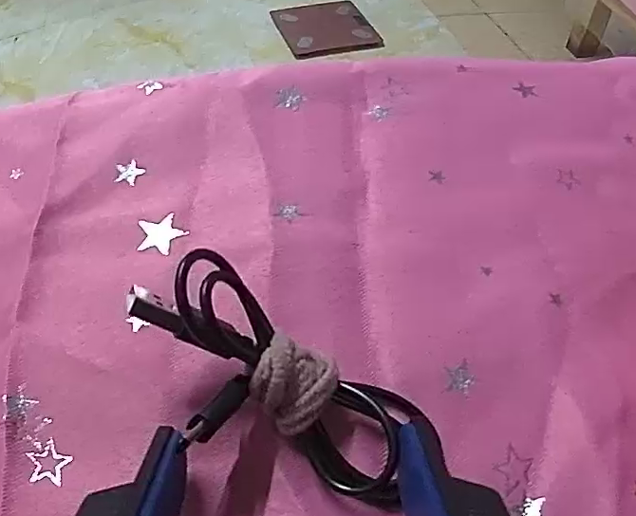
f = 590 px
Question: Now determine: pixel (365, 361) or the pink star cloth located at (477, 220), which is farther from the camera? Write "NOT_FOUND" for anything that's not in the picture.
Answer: pink star cloth located at (477, 220)

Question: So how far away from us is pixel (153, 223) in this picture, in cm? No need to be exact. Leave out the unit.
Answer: 17

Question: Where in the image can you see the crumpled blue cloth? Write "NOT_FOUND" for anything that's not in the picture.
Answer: NOT_FOUND

